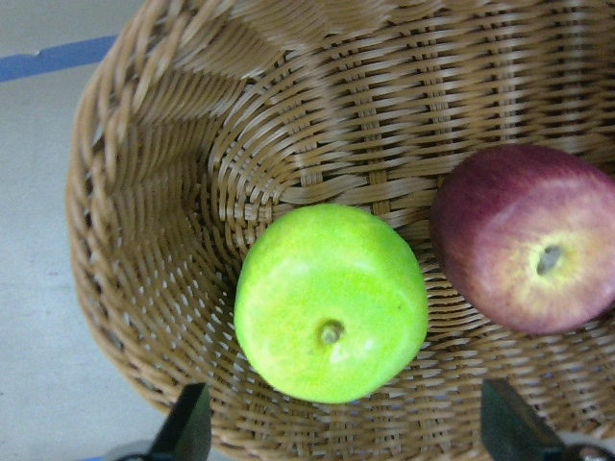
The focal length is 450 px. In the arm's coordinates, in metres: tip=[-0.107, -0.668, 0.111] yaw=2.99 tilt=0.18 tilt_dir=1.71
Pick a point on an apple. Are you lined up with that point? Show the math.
Apple: pixel (330, 321)
Where the gripper would land: (335, 357)
Gap right in the image ≈ -0.002 m
Gap up in the image ≈ 0.016 m
Image right, in the arm's axes = (cos(yaw), sin(yaw)) = (cos(2.99), sin(2.99)) = (-0.989, 0.151)
Image up, in the arm's axes = (-sin(yaw), cos(yaw)) = (-0.151, -0.989)
Move = gap right * image right + gap up * image up = -0.002 * (-0.989, 0.151) + 0.016 * (-0.151, -0.989) = (0.000, -0.016) m
New position = tip + move = (-0.107, -0.668) + (0.000, -0.016) = (-0.107, -0.684) m
Length of the move = sqrt(0.000^2 + (-0.016)^2) = 0.016 m
Lined up (within 0.02 m)? 0.016 < 0.02, so yes
